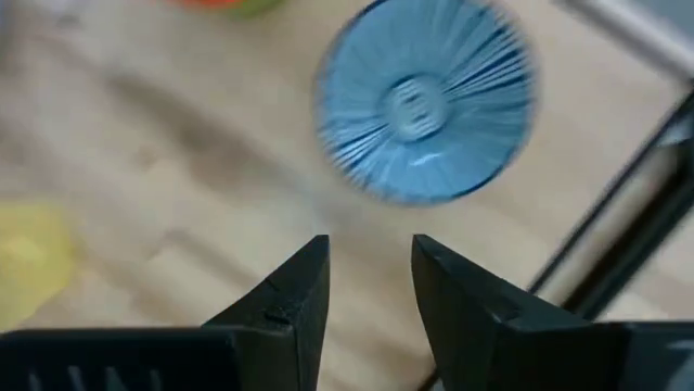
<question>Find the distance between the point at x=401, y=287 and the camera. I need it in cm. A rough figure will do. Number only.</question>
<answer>33</answer>
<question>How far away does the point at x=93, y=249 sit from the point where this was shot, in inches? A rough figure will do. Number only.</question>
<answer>14</answer>
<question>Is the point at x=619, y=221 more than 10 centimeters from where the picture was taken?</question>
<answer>yes</answer>
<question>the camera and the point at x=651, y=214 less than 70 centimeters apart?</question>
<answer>yes</answer>
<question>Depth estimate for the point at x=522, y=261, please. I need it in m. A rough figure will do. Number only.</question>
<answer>0.27</answer>
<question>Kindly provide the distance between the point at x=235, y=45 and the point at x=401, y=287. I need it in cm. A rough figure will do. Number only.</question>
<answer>25</answer>
